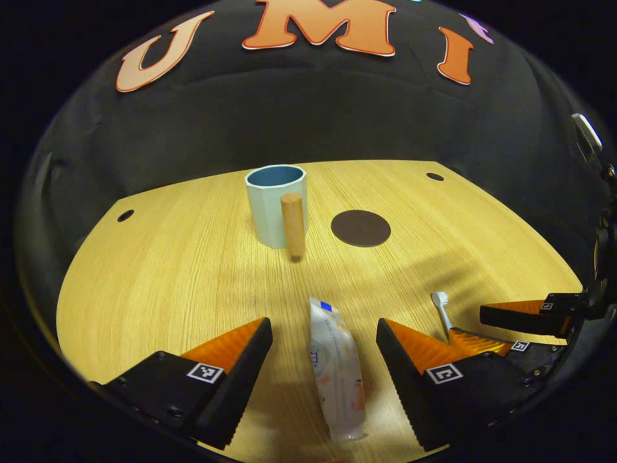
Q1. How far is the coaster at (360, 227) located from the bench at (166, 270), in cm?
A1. 31.0 cm.

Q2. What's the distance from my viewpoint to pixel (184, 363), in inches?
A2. 2.5 in.

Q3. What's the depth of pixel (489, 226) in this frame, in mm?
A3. 298 mm.

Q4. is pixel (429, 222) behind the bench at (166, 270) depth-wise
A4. Yes.

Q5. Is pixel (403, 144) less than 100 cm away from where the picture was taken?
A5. Yes.

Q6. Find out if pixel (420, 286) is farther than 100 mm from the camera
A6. Yes.

